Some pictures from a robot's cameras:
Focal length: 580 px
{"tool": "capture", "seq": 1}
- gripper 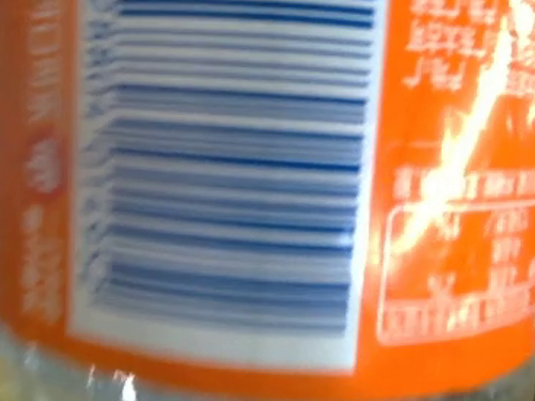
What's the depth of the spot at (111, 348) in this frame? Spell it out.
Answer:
forty-nine millimetres
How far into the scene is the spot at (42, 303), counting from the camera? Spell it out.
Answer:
fifty-one millimetres
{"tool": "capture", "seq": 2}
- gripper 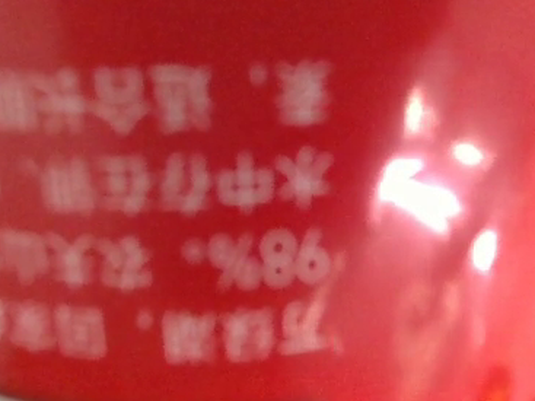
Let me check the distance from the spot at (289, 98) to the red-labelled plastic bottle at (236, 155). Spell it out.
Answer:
six millimetres
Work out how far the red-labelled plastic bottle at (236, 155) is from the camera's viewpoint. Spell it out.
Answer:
forty-six millimetres
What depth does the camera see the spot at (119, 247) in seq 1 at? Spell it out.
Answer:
forty-seven millimetres
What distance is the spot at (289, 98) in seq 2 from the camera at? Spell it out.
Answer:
forty-six millimetres
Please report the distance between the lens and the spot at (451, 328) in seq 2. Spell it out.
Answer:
fifty-four millimetres
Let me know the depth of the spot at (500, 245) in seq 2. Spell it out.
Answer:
fifty-five millimetres
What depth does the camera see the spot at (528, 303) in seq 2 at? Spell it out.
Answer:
fifty-eight millimetres
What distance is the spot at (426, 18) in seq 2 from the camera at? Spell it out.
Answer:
forty-seven millimetres
